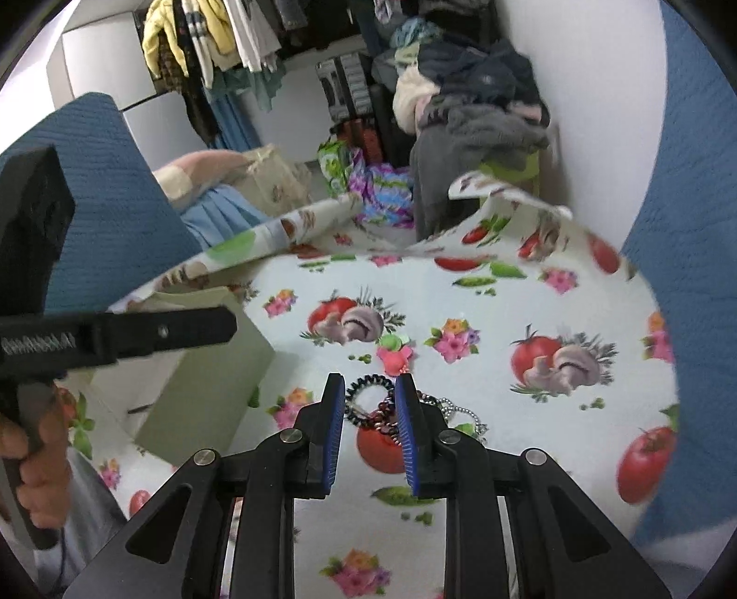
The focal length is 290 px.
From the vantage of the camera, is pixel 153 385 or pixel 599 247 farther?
pixel 153 385

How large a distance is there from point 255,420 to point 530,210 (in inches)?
20.13

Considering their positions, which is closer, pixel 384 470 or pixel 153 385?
pixel 384 470

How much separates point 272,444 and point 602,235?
69.3cm

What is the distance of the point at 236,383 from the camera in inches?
10.59

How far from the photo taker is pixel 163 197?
0.419 meters

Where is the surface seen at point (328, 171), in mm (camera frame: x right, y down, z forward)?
(-202, -659, 1361)

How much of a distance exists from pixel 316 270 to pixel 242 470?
14.78 inches

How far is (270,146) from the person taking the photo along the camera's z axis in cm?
78.3

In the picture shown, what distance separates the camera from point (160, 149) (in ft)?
5.200

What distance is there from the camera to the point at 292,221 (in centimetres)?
55.2

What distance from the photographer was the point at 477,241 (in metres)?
0.552

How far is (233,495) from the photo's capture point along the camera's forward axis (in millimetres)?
60

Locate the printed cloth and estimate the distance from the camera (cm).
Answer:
[485, 319], 29.6 cm

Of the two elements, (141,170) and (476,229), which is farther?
(476,229)

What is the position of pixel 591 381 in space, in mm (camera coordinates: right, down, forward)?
(214, 76, 204)

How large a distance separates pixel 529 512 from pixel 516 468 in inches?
0.63

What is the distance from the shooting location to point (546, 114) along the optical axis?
0.564 meters
